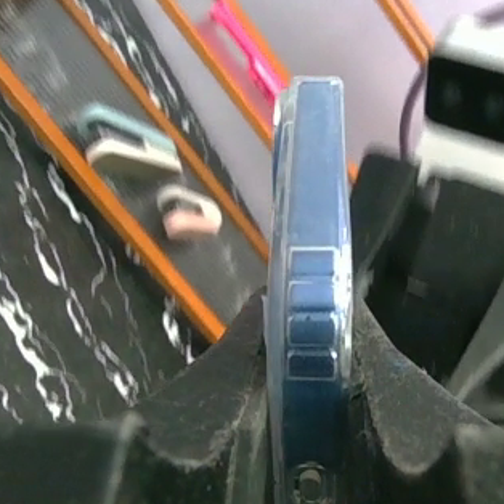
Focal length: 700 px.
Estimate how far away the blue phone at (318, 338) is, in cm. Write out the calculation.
Actual span ≈ 1.2 cm
Opposite edges: (265, 338), (350, 338)
Span in the image = 350 - 265 = 85 px
Depth = focal length · actual span / span in the image = 700 · 1.2 / 85 = 9.9 cm
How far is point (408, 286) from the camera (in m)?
0.276
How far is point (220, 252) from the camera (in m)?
0.703
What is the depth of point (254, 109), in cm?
57.3
